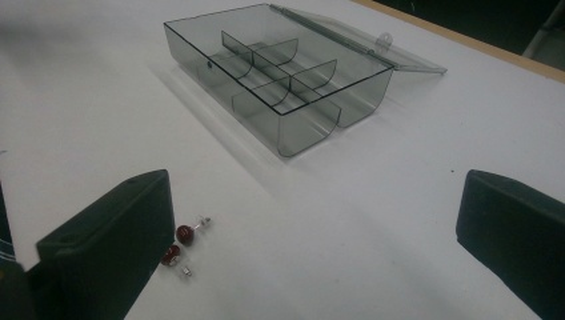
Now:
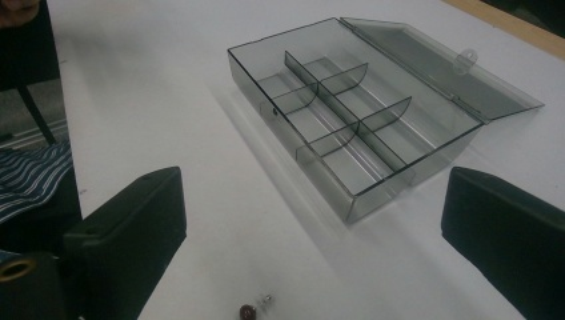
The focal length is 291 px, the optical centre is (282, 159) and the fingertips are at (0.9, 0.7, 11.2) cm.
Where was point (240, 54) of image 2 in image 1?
[177, 27]
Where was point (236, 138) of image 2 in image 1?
[175, 102]
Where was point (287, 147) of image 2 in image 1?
[225, 106]
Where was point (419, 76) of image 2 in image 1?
[338, 39]
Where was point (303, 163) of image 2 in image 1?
[242, 115]
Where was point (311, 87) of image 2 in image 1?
[246, 58]
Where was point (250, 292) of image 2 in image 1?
[187, 216]
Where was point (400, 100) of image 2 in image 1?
[326, 62]
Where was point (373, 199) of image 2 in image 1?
[304, 129]
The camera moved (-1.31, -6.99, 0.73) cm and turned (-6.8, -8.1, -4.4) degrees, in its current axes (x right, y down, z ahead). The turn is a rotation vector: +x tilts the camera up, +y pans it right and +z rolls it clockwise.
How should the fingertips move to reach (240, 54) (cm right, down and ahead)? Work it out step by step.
Match in image 1: (177, 27)
Lens distortion: small
With the camera's turn undone = (177, 27) rotated by (6.8, 8.1, 4.4) degrees = (228, -18)
Disparity in y = -18 - 54 = -72 px
Pixels from centre = -18 - 159 = -177 px
Depth = (focal length * move down - pixels from centre * move ahead) / disparity = (291 * (-6.99) - (-177) * 0.73) / (-72) = (-2034.09 - (-129.21)) / (-72) = -1904.88 / (-72) = 26.5 cm
Right of the camera = (x - centre x) * depth / focal length = (240 - 282) * 26.5 / 291 = -3.8 cm
Down from the camera = (y - centre y) * depth / focal length = (54 - 159) * 26.5 / 291 = -9.6 cm
Offset = (right, down, depth) - fingertips = (-3.8, -9.6, 26.5) - (0.9, 0.7, 11.2) = (-4.7, -10.3, 15.3) cm
Is that point where the fingertips would close? no
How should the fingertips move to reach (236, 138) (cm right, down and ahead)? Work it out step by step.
Match in image 1: (175, 102)
Lens distortion: small
With the camera's turn undone = (175, 102) rotated by (6.8, 8.1, 4.4) degrees = (223, 62)
Disparity in y = 62 - 138 = -76 px
Pixels from centre = 62 - 159 = -97 px
Depth = (focal length * move down - pixels from centre * move ahead) / disparity = (291 * (-6.99) - (-97) * 0.73) / (-76) = (-2034.09 - (-70.81)) / (-76) = -1963.28 / (-76) = 25.8 cm
Right of the camera = (x - centre x) * depth / focal length = (236 - 282) * 25.8 / 291 = -4.1 cm
Down from the camera = (y - centre y) * depth / focal length = (138 - 159) * 25.8 / 291 = -1.9 cm
Offset = (right, down, depth) - fingertips = (-4.1, -1.9, 25.8) - (0.9, 0.7, 11.2) = (-5.0, -2.6, 14.6) cm
Is that point where the fingertips would close? no
